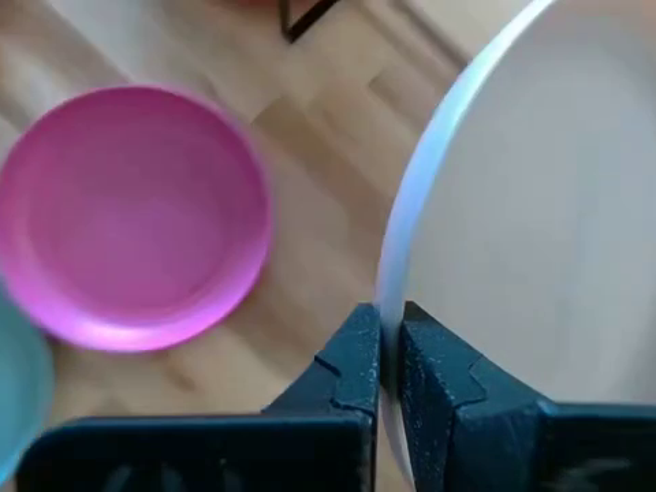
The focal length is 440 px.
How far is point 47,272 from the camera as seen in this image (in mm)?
332

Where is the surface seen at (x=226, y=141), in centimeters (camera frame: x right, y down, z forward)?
(-7.9, -8.1, 34.8)

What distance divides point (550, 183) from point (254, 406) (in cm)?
28.6

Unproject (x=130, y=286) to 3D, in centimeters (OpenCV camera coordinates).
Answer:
(-15.1, 3.1, 34.4)

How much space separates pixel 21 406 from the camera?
0.327 meters

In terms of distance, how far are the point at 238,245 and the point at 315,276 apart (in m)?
0.066

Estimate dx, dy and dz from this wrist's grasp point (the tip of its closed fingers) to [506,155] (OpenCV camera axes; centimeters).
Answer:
(3.5, -4.4, 1.3)

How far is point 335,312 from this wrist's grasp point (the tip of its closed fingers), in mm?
254

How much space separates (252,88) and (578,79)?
291mm

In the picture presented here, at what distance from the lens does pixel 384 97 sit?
0.381 meters

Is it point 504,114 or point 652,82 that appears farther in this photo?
point 652,82

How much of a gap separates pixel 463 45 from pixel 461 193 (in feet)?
1.096

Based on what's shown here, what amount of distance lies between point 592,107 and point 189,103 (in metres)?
0.287

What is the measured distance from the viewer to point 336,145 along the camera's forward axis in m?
0.373

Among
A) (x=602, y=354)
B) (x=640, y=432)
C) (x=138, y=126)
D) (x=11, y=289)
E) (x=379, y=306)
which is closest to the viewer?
(x=640, y=432)

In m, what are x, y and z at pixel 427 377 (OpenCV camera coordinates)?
(0.016, 0.021, 0.071)

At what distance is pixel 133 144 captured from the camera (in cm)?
35.2

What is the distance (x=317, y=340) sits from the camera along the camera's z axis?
0.356m

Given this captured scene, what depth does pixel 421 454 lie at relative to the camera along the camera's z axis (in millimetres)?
77

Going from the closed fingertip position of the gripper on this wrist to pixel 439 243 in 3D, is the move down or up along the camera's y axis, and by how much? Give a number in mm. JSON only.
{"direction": "up", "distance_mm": 19}

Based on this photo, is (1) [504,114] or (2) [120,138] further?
(2) [120,138]

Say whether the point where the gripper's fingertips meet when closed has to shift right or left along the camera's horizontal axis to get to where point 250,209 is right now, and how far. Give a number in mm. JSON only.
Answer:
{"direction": "left", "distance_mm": 75}

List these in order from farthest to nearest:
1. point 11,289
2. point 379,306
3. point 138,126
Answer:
point 138,126 → point 11,289 → point 379,306

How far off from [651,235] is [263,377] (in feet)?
0.907

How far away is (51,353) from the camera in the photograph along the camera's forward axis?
33.4 centimetres

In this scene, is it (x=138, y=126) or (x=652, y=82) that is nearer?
(x=652, y=82)

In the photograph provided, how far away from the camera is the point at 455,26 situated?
39.4cm
